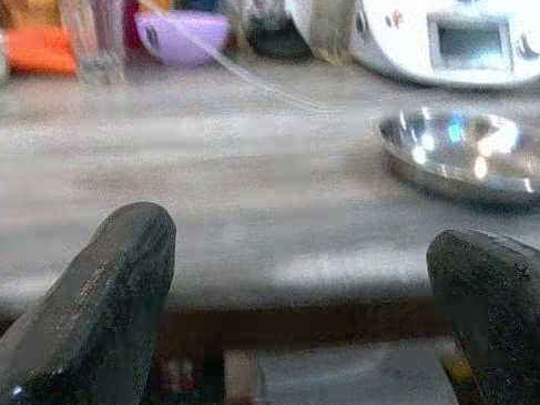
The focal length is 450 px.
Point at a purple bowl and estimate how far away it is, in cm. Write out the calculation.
Pixel: (162, 40)
Edge pixels: (140, 38), (225, 38)
Apparent size = 225 - 140 = 85 px
Physical size: about 12.4 cm
Depth = focal length * physical size / apparent size = 450 * 12.4 / 85 = 65.6 cm
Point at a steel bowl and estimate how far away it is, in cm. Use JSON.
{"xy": [470, 157], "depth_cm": 39.1}
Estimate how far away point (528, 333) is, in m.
0.068
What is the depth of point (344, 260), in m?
0.260
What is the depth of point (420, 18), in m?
0.625
